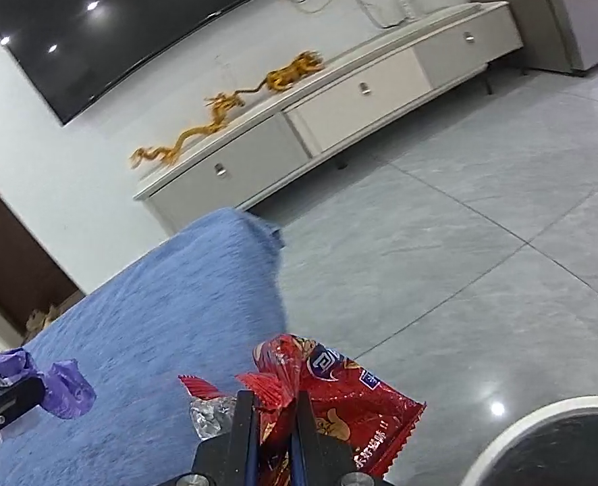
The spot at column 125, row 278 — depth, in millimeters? 573 mm
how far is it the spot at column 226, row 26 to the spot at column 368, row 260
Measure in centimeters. 117.9 cm
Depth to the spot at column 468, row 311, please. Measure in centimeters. 84.5 cm
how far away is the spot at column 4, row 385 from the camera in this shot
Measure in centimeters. 20.0 cm
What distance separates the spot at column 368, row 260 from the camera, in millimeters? 1172 mm
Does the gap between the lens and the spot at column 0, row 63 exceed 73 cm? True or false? True
